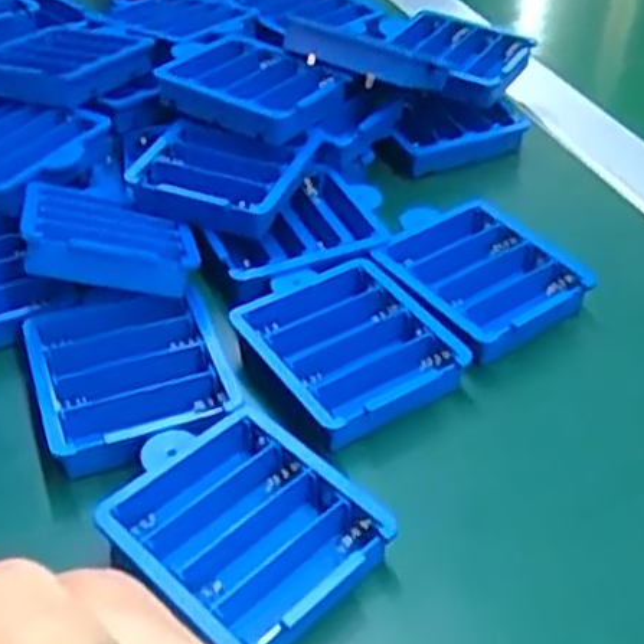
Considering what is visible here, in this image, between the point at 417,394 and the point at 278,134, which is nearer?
the point at 417,394

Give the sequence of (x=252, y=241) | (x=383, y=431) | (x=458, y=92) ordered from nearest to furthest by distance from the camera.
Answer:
(x=383, y=431), (x=252, y=241), (x=458, y=92)

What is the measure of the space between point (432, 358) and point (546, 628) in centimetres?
10.0

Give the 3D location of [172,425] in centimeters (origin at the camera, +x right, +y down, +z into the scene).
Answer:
(-4.9, 3.3, 32.4)

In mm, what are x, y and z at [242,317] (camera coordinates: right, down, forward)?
(-29, -2, 361)

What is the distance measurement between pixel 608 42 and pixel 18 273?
3.113 ft

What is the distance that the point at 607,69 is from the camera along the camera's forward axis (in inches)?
45.94

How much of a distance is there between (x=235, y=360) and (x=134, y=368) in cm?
4.7

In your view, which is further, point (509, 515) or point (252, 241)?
point (252, 241)

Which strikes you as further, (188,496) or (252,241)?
(252,241)

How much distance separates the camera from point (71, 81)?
0.430 meters

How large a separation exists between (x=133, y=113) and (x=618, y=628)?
296 mm

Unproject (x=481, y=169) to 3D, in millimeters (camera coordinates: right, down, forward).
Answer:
(78, -74, 469)

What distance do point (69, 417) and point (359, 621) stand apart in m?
0.114

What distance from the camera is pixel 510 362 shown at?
37.3cm

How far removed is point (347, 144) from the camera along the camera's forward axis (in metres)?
0.424

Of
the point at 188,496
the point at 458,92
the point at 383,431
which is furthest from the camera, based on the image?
the point at 458,92

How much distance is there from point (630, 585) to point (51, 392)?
0.643 feet

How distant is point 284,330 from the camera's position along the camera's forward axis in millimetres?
361

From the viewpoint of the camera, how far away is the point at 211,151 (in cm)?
40.9

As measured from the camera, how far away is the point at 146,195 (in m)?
0.393

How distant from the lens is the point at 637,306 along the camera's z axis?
398mm

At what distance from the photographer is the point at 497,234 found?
0.406 meters
